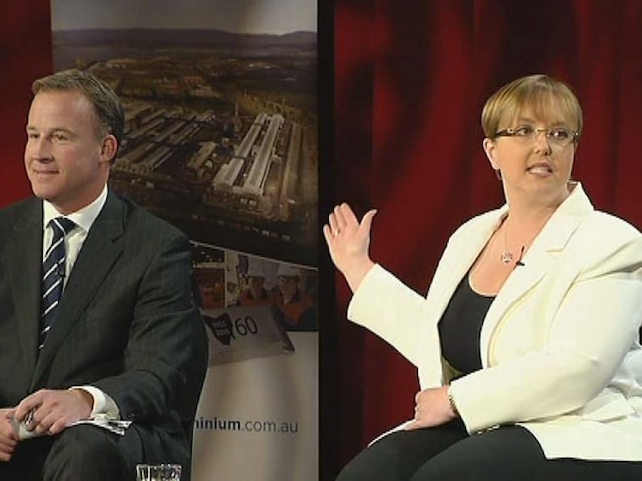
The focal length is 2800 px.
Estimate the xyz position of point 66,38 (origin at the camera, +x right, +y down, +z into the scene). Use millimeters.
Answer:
(-868, -692, 9562)

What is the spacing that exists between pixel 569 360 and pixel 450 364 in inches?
24.9

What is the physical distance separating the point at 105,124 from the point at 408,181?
2.74 meters

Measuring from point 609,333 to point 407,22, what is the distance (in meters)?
3.98

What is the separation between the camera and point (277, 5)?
364 inches

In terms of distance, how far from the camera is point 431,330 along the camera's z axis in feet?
19.6

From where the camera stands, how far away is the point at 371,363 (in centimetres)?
934

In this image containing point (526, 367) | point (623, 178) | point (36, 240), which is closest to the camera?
point (526, 367)

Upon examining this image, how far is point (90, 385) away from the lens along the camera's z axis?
20.2 ft

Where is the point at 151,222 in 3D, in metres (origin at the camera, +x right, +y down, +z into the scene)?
(-0.40, -0.04, 6.62)

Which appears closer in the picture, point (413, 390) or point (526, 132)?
point (526, 132)

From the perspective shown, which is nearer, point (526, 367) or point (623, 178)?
point (526, 367)

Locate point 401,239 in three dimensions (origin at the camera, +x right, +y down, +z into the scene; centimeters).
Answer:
(27, 0, 926)

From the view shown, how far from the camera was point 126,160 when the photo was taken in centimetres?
945

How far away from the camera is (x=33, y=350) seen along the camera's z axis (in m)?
6.34

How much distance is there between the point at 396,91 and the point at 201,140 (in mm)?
669

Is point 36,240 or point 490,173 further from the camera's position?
point 490,173

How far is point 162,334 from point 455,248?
0.69 metres

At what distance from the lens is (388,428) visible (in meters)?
9.35

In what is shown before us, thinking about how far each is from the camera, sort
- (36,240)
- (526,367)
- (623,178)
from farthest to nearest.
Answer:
(623,178)
(36,240)
(526,367)

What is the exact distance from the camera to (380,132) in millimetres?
9245

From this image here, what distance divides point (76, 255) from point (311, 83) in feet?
8.86

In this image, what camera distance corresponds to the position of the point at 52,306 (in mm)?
6447
